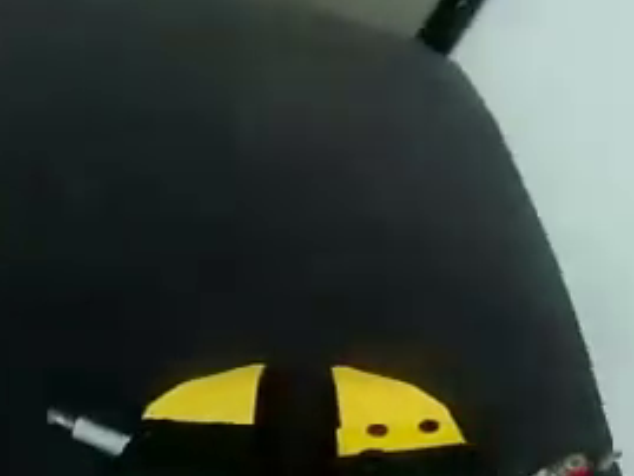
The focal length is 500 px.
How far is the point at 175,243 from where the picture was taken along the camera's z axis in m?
0.32

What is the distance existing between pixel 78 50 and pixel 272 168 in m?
0.20

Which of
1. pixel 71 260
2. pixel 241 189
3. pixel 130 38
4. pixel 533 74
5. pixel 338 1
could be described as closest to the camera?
pixel 71 260

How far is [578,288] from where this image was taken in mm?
481

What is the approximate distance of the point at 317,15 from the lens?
0.62 meters

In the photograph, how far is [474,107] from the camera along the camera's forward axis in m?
0.66

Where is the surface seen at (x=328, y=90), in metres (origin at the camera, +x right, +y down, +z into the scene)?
(0.013, -0.156, 0.514)

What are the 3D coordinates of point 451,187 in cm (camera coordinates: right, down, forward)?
(13.9, -5.0, 50.5)

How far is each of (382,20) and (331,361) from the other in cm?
65.0

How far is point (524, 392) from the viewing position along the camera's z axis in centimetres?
37.7

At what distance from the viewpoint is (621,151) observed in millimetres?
451

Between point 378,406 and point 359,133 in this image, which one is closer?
point 378,406

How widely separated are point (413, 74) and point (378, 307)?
394mm

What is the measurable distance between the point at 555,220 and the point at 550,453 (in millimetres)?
280

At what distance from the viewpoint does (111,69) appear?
37.9 centimetres

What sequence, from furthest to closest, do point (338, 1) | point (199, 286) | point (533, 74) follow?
point (338, 1) > point (533, 74) > point (199, 286)

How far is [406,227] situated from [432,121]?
201 millimetres

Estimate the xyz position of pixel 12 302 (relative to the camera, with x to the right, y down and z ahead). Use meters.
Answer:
(-0.164, 0.043, 0.237)

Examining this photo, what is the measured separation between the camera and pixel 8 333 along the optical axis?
226 millimetres

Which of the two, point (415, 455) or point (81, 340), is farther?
point (81, 340)

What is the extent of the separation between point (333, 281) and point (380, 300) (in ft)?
0.13

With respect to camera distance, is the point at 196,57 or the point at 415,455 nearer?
the point at 415,455

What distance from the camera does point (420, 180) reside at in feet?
1.60
